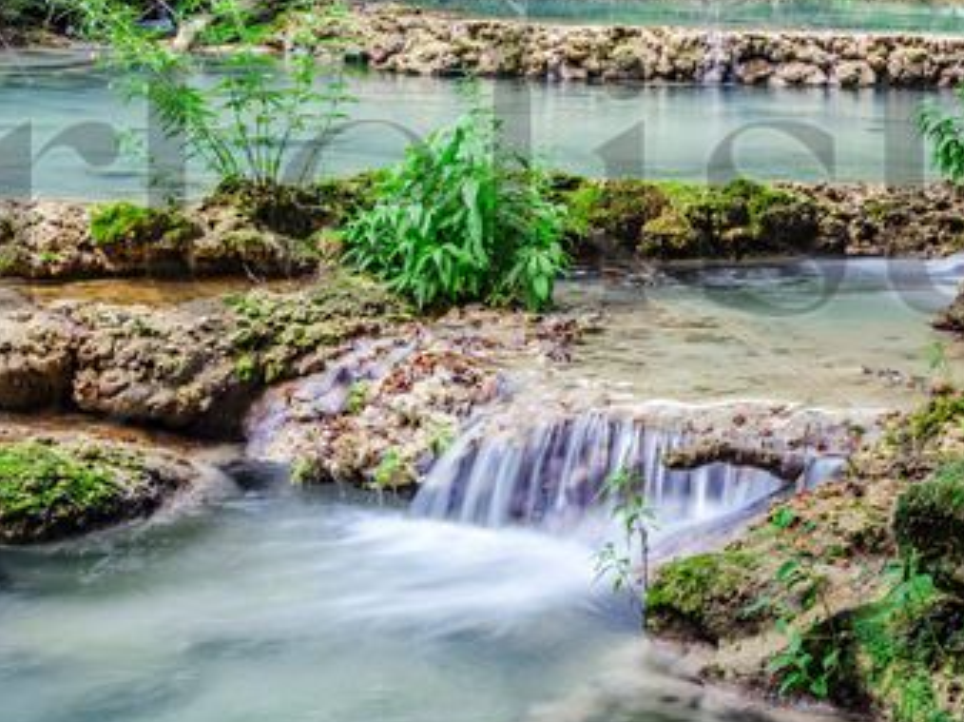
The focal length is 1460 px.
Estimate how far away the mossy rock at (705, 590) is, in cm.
433.6
